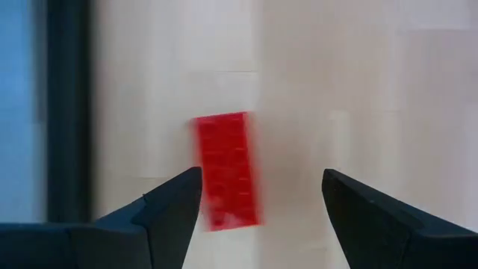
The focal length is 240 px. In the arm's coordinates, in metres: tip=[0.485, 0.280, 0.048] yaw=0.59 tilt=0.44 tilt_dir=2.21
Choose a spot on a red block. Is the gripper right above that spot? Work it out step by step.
Red block: pixel (227, 171)
Going straight down, the gripper lands at: (259, 174)
Error right in the picture ≈ -0.018 m
Error up in the picture ≈ 0.004 m
Picture right, in the arm's axes = (cos(yaw), sin(yaw)) = (cos(0.59), sin(0.59)) = (0.831, 0.556)
Picture up, in the arm's axes = (-sin(yaw), cos(yaw)) = (-0.556, 0.831)
Move = error right · picture right + error up · picture up = -0.018 · (0.831, 0.556) + 0.004 · (-0.556, 0.831) = (-0.017, -0.007) m
Target = tip + move = (0.485, 0.280) + (-0.017, -0.007) = (0.468, 0.273) m
Length of the move = √((-0.017)² + (-0.007)²) = 0.018 m
Lined up (within 0.02 m)? 0.018 < 0.02, so yes
